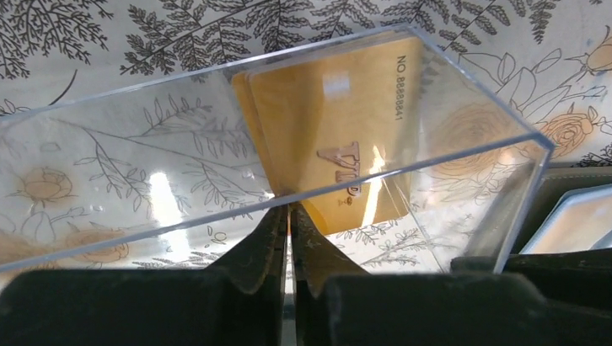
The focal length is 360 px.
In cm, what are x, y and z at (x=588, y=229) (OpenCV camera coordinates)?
(14.8, 2.9, 19.3)

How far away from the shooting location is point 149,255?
0.577ft

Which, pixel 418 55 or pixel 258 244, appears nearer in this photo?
pixel 258 244

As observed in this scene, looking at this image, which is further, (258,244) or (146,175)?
(146,175)

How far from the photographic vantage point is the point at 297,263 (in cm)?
8.6

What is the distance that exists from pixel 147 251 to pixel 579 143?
0.207 meters

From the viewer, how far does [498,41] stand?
4.91 inches

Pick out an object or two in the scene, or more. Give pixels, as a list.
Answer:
- clear plastic tray (104,170)

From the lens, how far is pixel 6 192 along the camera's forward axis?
137 millimetres

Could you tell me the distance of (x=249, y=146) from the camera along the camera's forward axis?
139 mm

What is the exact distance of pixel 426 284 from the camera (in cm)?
3.4

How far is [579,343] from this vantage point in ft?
0.261

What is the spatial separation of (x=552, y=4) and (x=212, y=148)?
12.6 cm

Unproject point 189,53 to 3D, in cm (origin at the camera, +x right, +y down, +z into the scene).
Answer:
(-3.7, -3.8, 11.1)

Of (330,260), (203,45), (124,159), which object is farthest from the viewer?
(124,159)

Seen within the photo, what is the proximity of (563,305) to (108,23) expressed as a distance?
0.481 ft

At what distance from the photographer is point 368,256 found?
0.674 feet

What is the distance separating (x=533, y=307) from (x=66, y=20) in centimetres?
12.4
